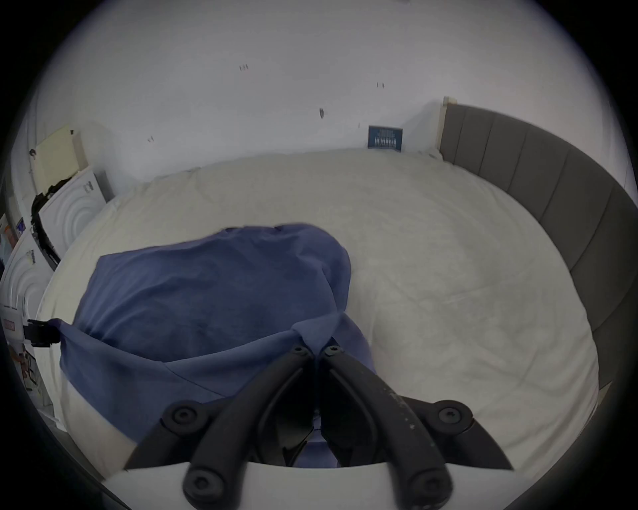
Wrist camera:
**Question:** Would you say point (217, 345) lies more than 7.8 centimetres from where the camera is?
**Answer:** yes

